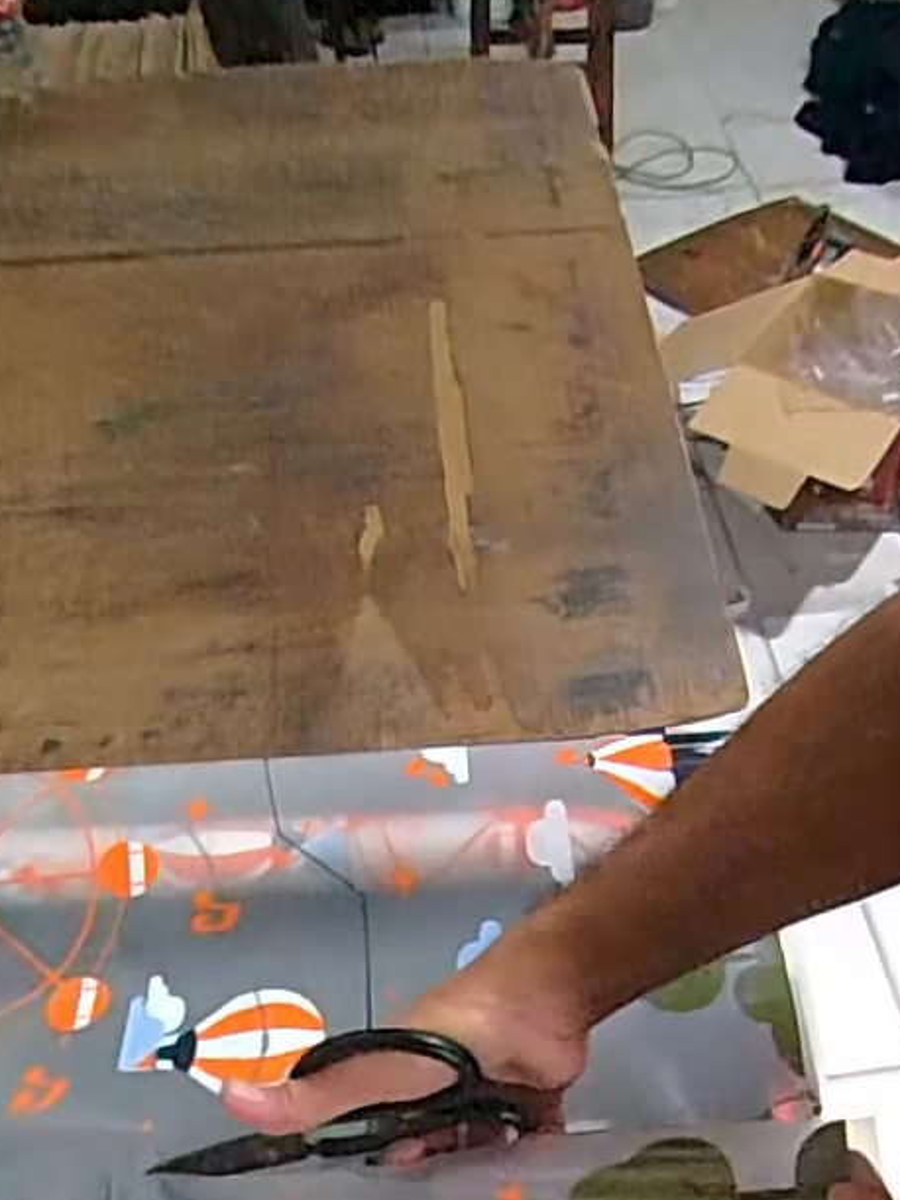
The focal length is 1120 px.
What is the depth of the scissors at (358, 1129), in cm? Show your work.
Opposite edges: (148, 1171), (544, 1107)
Actual span parallel to the image plane ≈ 17.6 cm
Apparent span = sqrt((544 - 148)^2 + (1171 - 1107)^2) = 401 px
Depth = focal length * actual span / apparent span = 1120 * 17.6 / 401 = 49.2 cm
